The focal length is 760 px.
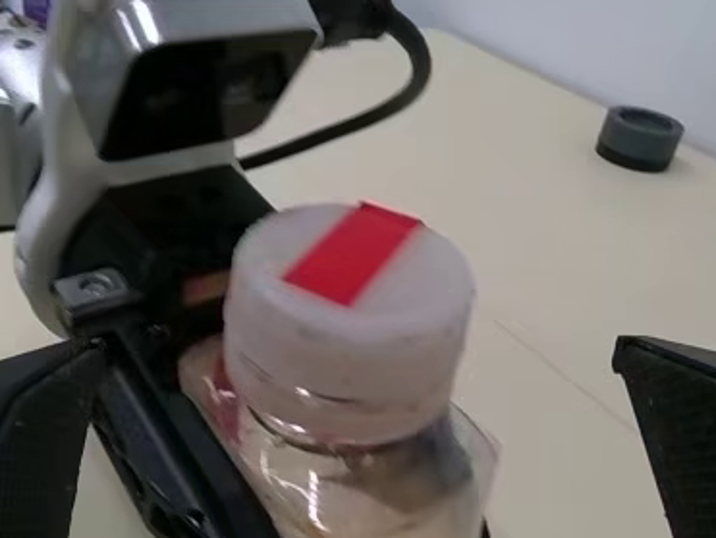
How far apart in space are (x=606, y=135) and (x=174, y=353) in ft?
1.989

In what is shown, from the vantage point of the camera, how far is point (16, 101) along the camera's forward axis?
0.699 ft

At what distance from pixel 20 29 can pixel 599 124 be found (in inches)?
24.81

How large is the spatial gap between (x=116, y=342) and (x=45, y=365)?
6.9 centimetres

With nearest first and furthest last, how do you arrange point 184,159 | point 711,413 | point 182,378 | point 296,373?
point 711,413 → point 296,373 → point 182,378 → point 184,159

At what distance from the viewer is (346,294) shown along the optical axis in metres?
0.116

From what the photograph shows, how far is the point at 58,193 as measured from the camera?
0.579ft

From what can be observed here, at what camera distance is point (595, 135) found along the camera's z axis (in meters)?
0.735

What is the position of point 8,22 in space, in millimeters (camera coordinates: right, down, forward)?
(-117, -83, 245)

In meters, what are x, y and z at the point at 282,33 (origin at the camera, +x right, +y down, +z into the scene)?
(-0.015, -0.046, 0.150)

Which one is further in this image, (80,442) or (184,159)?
(184,159)

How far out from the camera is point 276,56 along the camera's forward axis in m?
0.156

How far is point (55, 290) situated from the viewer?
162 millimetres

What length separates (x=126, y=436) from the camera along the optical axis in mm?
139

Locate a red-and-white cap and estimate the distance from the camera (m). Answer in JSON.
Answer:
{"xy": [350, 292], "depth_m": 0.116}

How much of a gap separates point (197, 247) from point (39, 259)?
47mm

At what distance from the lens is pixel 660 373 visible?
9.6cm

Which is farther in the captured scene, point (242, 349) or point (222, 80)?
point (222, 80)
